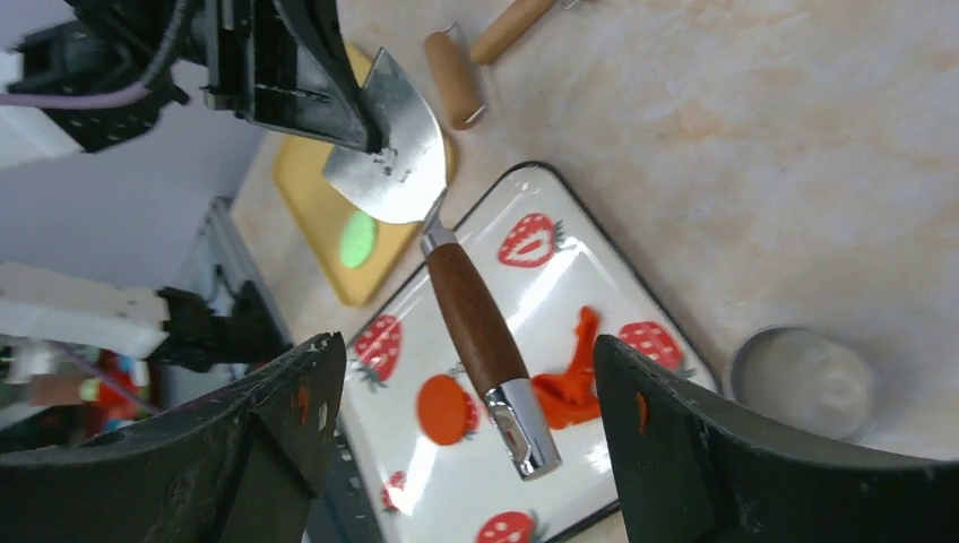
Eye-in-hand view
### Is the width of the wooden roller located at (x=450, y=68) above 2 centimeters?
Yes.

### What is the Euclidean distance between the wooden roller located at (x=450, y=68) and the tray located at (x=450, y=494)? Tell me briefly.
Straight line: 40.0 centimeters.

